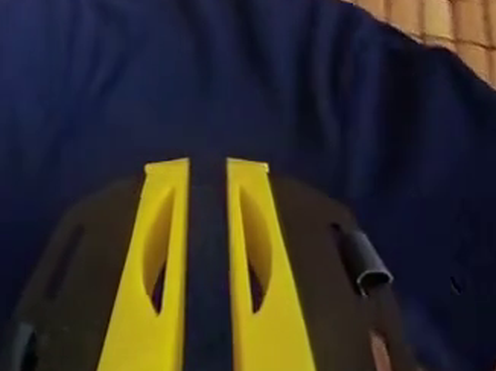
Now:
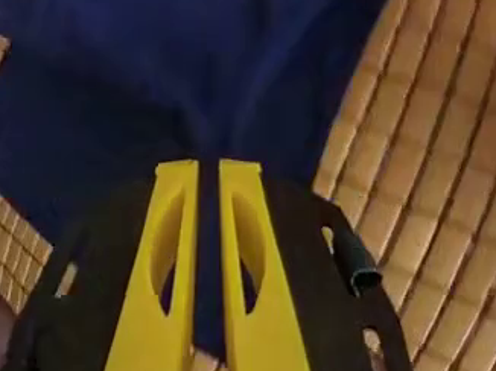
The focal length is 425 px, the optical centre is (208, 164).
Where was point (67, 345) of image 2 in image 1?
on the gripper
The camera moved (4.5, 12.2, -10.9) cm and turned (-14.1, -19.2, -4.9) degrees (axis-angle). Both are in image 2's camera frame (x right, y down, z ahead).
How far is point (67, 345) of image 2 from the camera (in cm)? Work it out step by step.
Same point in image 1: it moves with the camera, so can't triangulate
Depth ≈ 6.8 cm
